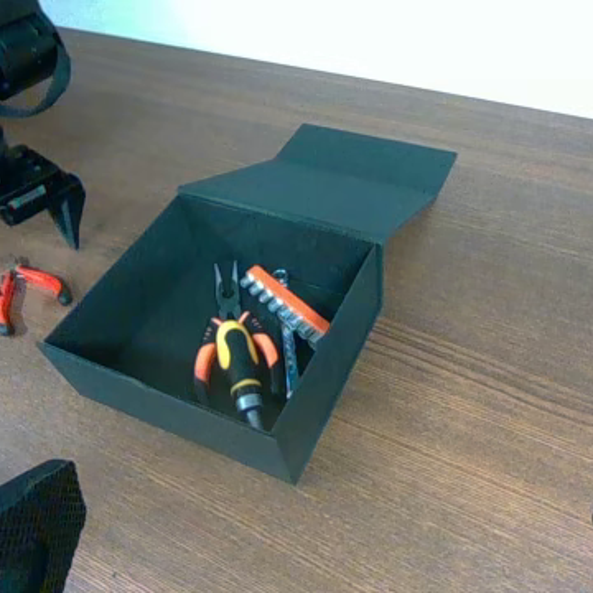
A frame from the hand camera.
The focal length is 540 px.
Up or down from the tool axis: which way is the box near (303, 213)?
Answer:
down
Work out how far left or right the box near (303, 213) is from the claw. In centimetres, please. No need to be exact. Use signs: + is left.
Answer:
+3
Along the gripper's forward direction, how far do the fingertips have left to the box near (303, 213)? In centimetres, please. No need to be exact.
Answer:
37
